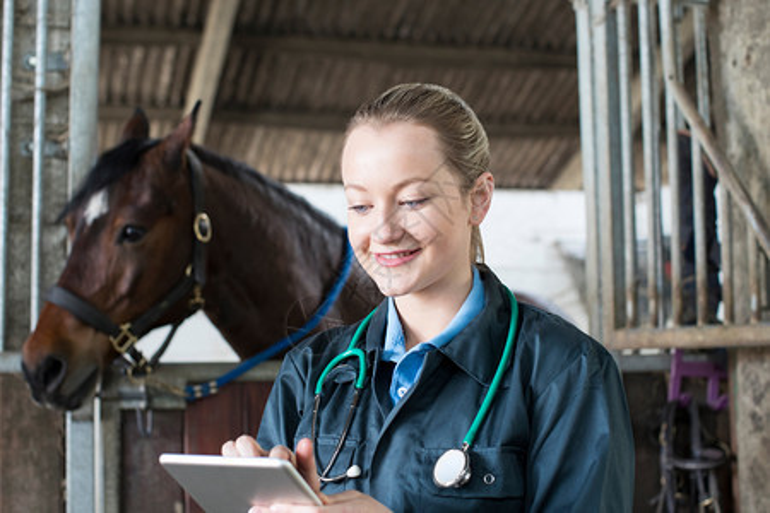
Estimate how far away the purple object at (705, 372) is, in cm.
250.4
